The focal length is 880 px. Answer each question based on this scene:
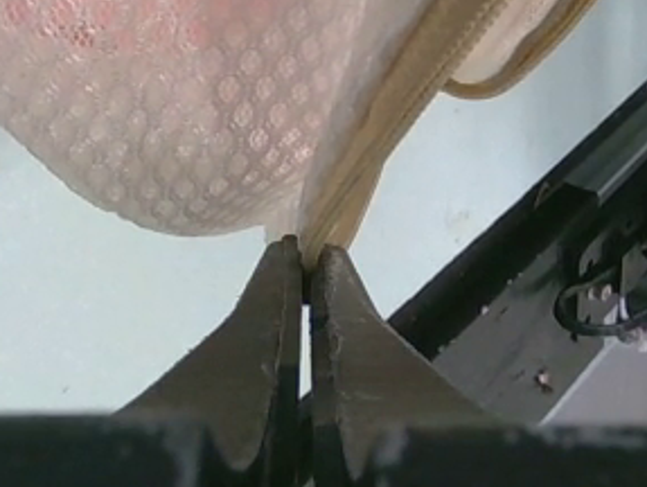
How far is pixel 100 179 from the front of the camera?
5.32 inches

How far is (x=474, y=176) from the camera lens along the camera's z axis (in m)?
0.365

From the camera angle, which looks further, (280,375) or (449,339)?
(449,339)

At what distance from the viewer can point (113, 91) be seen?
4.99 inches

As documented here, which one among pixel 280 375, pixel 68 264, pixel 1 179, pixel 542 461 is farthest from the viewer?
pixel 68 264

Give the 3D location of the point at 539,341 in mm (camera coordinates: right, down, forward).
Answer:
(112, 50, 464)

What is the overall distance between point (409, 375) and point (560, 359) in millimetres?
417

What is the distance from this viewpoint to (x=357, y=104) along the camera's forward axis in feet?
0.424

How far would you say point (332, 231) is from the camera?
0.135 m

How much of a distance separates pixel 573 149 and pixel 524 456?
412mm

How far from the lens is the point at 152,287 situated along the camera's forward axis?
0.255 m

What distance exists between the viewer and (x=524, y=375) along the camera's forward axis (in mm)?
464

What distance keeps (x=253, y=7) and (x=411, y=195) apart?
0.710 feet

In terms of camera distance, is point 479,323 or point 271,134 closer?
point 271,134

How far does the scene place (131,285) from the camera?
0.817 feet

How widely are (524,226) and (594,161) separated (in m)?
0.060

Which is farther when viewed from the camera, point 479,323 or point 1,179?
point 479,323

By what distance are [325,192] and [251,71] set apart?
0.070 ft

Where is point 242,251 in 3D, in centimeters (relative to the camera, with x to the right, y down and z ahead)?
(-2.5, 0.2, 27.8)

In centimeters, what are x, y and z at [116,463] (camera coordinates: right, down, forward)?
(-0.8, 0.8, 3.5)

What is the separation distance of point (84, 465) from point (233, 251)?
241mm

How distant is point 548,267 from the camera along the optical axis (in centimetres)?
43.8

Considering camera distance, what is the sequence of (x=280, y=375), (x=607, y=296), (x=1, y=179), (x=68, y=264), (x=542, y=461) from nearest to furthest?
(x=542, y=461)
(x=280, y=375)
(x=1, y=179)
(x=68, y=264)
(x=607, y=296)
